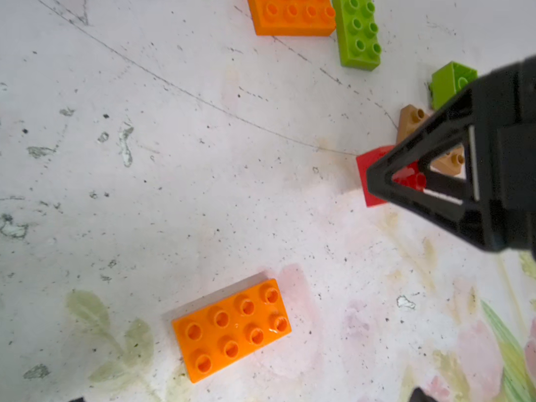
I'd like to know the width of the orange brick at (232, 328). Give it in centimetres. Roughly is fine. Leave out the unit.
3
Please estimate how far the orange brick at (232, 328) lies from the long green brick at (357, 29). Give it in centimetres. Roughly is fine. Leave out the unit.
22
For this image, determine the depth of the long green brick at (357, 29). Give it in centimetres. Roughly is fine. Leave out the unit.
24
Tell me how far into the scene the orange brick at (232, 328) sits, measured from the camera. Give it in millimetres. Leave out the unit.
181
